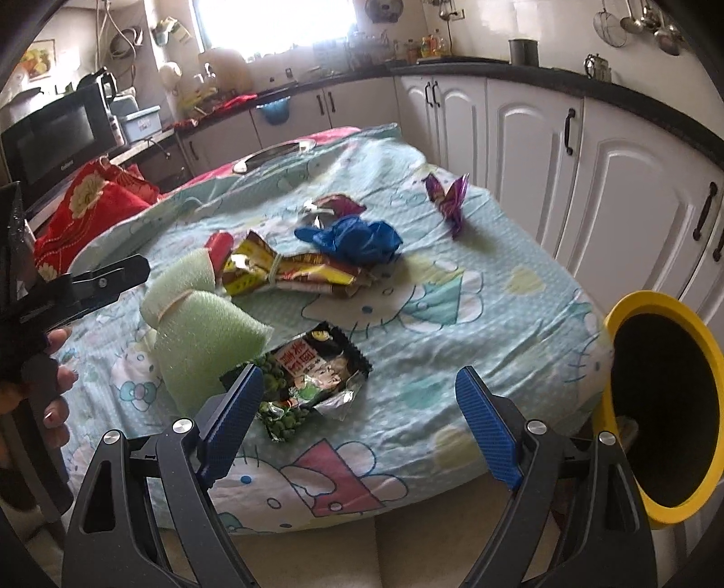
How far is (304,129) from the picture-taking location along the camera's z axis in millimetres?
1315

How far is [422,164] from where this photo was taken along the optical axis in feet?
1.144

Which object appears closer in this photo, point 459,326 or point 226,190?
point 459,326

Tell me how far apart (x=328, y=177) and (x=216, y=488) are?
15.46 inches

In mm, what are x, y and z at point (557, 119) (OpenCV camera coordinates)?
(504, -453, 459)

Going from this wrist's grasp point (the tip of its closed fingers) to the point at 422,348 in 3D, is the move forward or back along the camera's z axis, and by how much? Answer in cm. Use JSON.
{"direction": "forward", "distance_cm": 3.5}

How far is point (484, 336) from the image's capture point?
6.38 inches

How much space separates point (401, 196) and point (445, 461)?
0.905 feet

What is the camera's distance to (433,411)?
0.137 metres

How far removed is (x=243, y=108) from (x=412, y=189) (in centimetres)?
138.8

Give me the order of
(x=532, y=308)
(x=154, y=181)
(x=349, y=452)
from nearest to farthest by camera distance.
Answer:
1. (x=349, y=452)
2. (x=532, y=308)
3. (x=154, y=181)

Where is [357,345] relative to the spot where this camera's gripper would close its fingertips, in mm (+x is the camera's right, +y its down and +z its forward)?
(-2, -5, 48)

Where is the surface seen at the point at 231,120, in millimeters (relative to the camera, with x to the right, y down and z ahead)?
(-699, -961, 1163)

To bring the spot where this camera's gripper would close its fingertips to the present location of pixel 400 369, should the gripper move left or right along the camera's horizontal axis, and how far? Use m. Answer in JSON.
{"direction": "right", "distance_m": 0.023}

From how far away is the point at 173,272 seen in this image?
0.186 m

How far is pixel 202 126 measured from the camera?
44.48 inches

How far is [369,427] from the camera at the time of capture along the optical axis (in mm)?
138

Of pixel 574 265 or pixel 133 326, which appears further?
pixel 574 265

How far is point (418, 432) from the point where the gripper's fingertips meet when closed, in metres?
0.045

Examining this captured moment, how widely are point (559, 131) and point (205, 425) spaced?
32.71 inches

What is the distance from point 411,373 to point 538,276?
0.442ft

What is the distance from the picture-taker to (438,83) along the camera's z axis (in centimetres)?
89.0

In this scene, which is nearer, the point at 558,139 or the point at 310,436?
the point at 310,436

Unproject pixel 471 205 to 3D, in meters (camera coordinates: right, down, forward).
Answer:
(0.120, -0.099, 0.271)

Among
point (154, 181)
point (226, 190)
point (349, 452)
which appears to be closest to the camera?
point (349, 452)

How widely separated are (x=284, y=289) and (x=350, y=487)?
158 millimetres

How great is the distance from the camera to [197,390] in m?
0.147
